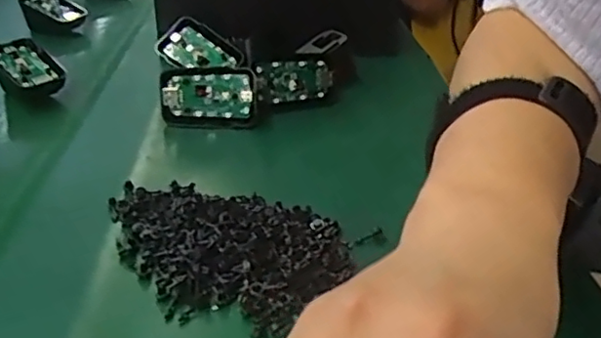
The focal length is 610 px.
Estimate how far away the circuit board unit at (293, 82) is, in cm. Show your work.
Endpoints: (264, 84), (333, 74)
Physical size ≈ 5.6 cm
Apparent size = √((333 - 264)² + (84 - 74)²) = 70 px
Depth = focal length × physical size / apparent size = 610 × 5.6 / 70 = 48.8 cm
